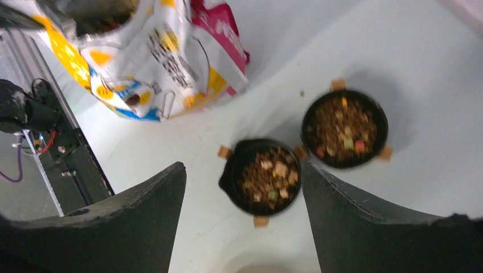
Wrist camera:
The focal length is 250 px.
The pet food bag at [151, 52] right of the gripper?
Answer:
No.
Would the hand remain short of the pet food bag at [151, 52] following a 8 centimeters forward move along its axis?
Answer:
Yes.
